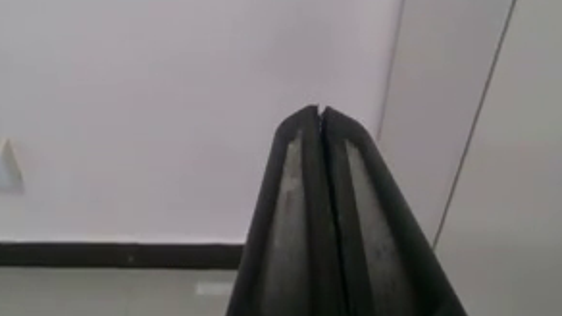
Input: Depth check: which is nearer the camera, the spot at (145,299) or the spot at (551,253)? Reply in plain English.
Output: The spot at (551,253) is nearer the lens.
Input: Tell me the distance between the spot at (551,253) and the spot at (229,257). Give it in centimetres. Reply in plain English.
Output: Around 51.3 centimeters.
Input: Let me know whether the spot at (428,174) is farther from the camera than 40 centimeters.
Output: yes
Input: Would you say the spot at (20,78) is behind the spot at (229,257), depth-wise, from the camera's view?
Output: no
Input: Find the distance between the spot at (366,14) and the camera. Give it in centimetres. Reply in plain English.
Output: Maybe 70.5 centimeters.
